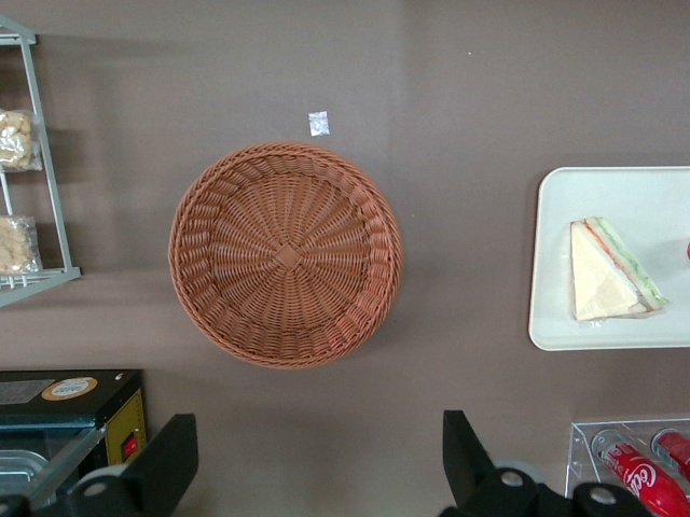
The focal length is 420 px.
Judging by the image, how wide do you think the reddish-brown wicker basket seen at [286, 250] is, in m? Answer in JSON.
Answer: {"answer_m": 0.292}
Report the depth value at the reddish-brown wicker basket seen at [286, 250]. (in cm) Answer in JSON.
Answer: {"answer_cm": 57.2}
